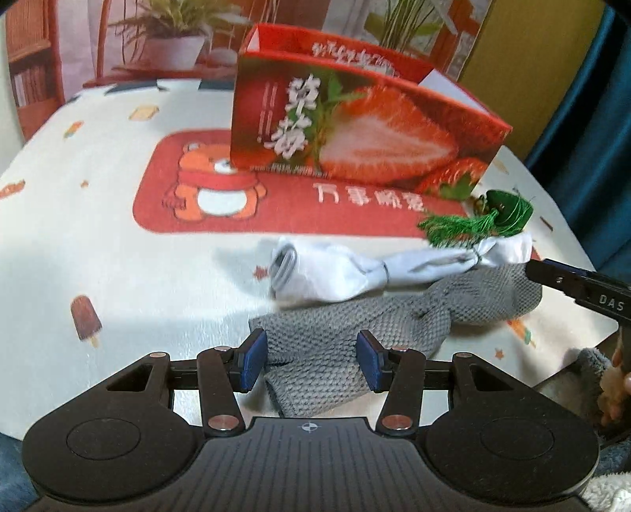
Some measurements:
Guess how far the open strawberry box located at [355, 130] is from the lens. In cm, please. Leave out the unit.
26.4
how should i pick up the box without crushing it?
grip its sides gently
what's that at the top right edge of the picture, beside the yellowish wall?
a dark blue curtain
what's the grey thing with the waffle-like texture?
a bunched-up grey cloth
